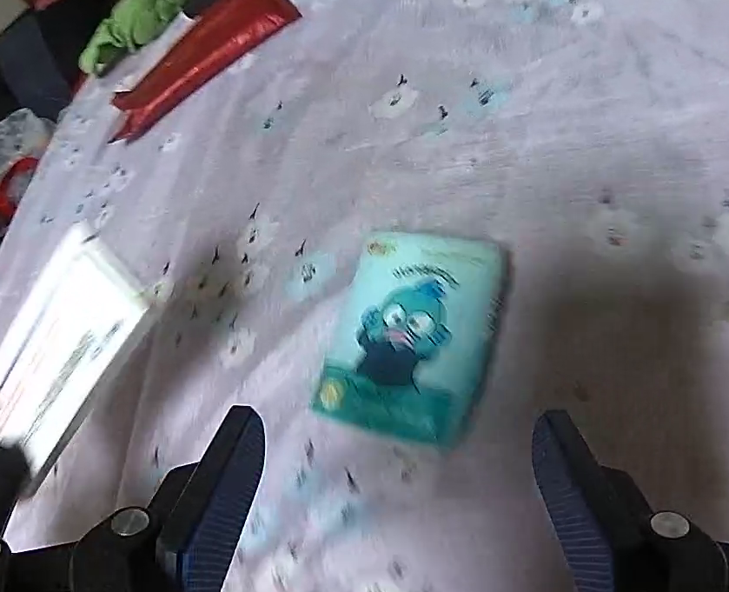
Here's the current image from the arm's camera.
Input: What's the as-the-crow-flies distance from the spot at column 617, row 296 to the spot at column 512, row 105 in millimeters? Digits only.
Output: 106
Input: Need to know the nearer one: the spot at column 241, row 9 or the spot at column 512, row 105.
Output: spot at column 512, row 105
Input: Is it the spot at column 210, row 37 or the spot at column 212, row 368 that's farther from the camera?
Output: spot at column 210, row 37
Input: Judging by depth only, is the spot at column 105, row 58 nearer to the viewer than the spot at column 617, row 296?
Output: No.
